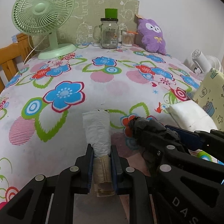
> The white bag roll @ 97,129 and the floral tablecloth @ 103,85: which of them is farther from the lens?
floral tablecloth
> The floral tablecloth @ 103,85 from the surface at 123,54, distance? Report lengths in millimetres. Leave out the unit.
241
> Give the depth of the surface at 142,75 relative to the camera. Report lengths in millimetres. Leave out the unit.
274
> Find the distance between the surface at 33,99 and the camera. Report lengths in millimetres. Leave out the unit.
188
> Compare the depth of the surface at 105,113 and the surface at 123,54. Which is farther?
surface at 123,54
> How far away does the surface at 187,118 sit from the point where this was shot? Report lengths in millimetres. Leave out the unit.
154
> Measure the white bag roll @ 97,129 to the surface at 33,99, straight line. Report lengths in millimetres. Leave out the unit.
166
